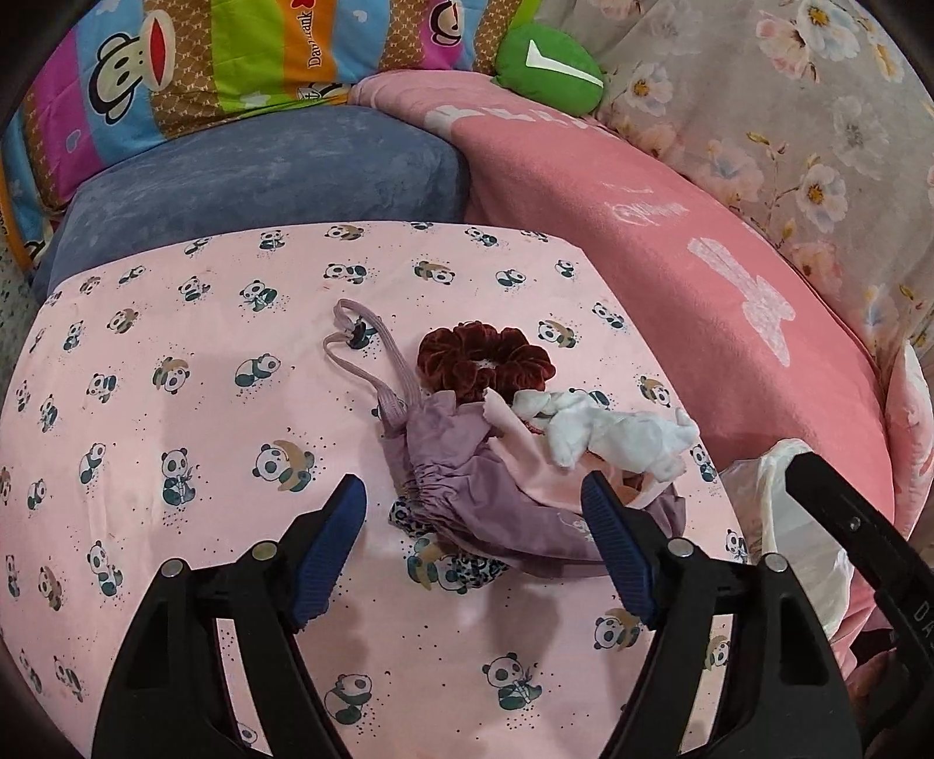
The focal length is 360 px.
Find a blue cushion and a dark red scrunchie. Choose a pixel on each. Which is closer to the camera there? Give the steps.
Blue cushion: pixel (262, 181), depth ≈ 35.5 cm
Dark red scrunchie: pixel (484, 356), depth ≈ 22.8 cm
Comparison: 22.8 < 35.5
Closer: dark red scrunchie
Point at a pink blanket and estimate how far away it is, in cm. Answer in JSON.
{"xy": [671, 263], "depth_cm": 36.7}
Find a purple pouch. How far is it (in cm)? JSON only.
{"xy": [496, 490], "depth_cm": 13.6}
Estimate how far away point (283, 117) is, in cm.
51.3
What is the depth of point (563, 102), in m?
0.79
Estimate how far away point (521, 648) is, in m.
0.15
